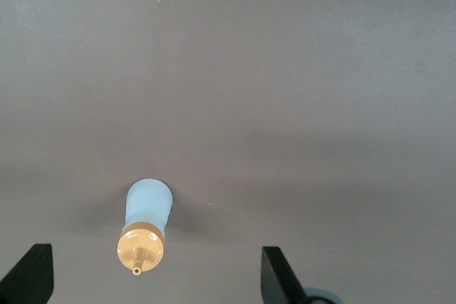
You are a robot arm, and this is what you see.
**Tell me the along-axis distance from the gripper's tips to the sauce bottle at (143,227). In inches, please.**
Roughly 9.2 inches.

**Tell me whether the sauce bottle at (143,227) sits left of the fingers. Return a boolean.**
True

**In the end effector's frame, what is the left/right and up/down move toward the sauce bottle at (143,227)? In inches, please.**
1.3 inches to the left, 3.4 inches down.

